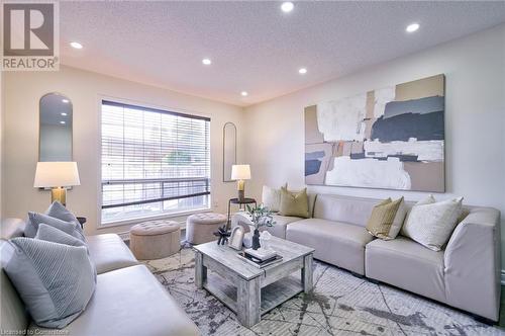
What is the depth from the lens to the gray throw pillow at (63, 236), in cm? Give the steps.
Edges: (36, 233), (86, 244)
True size across the view ≈ 33.2 cm
Apparent size = √((86 - 36)² + (244 - 233)²) = 51 px
Focal length ≈ 220 px
Depth = focal length × true size / apparent size = 220 × 33.2 / 51 = 143.2 cm
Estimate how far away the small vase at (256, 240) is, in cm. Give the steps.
Edges: (256, 228), (256, 250)
True size across the view ≈ 19.9 cm
Apparent size = 250 - 228 = 22 px
Depth = focal length × true size / apparent size = 220 × 19.9 / 22 = 199.0 cm
